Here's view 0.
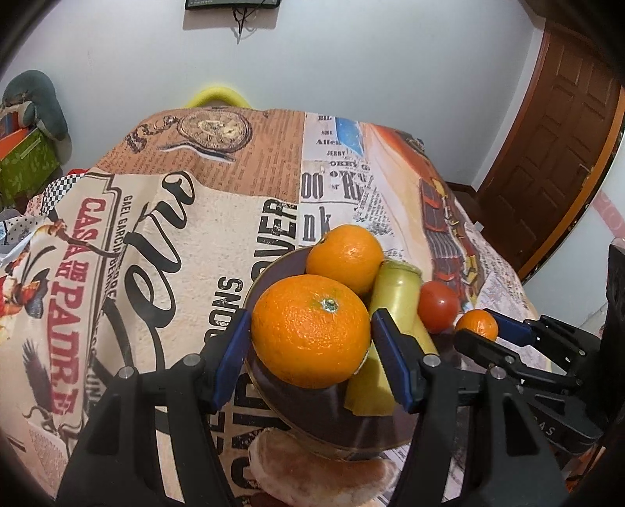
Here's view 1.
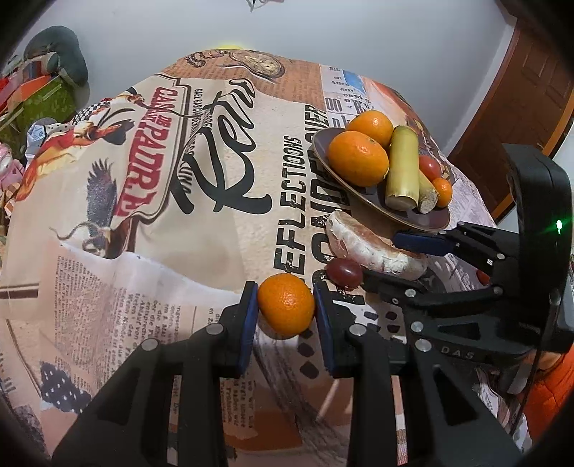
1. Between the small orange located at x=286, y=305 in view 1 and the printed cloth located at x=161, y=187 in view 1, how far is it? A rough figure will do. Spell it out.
fourteen centimetres
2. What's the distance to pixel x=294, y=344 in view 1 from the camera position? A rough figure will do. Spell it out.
twelve centimetres
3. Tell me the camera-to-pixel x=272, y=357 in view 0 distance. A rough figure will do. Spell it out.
ten centimetres
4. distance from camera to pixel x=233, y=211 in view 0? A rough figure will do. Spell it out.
twenty-seven centimetres
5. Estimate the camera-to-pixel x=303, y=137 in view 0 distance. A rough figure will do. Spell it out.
forty centimetres
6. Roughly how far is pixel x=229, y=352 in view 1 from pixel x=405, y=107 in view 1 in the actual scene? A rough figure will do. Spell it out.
sixty-two centimetres
